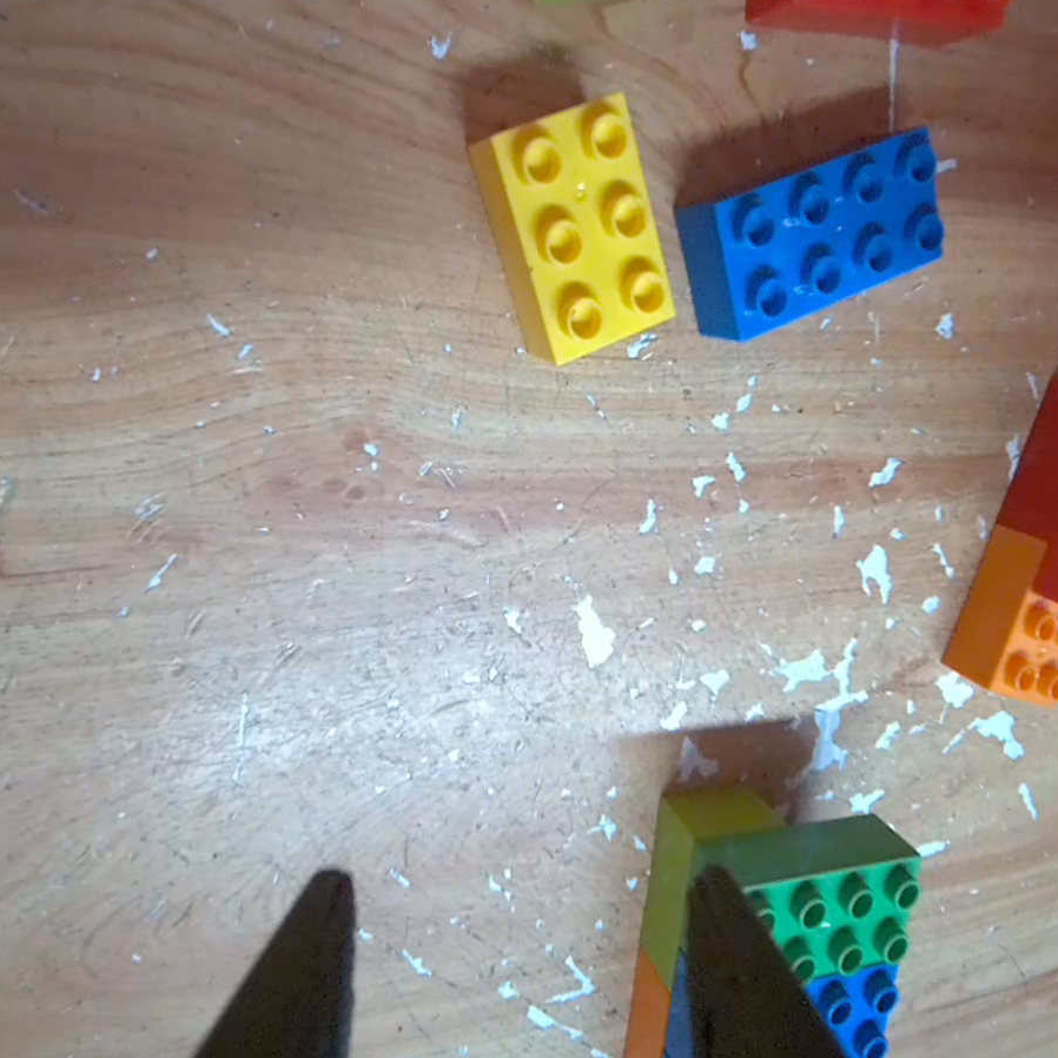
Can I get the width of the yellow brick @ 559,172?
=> Approximately 35 millimeters
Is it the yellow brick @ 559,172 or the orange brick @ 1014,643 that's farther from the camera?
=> The orange brick
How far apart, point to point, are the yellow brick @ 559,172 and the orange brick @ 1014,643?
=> Approximately 199 millimeters
